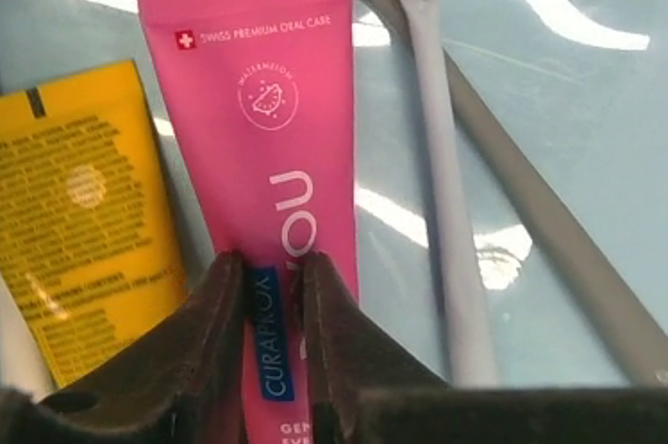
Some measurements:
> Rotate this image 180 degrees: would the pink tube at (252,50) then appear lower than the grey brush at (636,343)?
yes
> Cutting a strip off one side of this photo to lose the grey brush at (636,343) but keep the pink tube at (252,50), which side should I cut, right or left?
right
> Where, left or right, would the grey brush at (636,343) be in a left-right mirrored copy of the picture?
left
